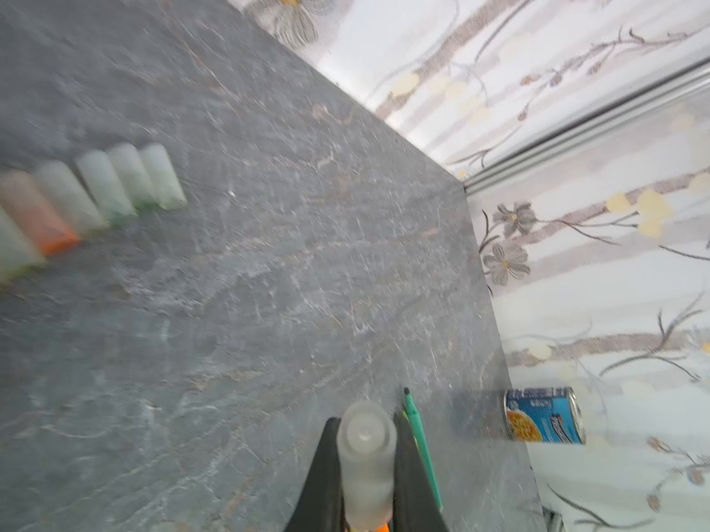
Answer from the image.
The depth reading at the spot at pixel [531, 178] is 69.8 cm.
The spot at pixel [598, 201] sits 60.9 cm from the camera.
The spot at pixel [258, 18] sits 34.3 cm from the camera.
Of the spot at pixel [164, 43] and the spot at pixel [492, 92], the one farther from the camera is the spot at pixel [492, 92].
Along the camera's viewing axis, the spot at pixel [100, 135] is 18.8 cm out.
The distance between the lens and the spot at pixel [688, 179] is 52.1 cm.
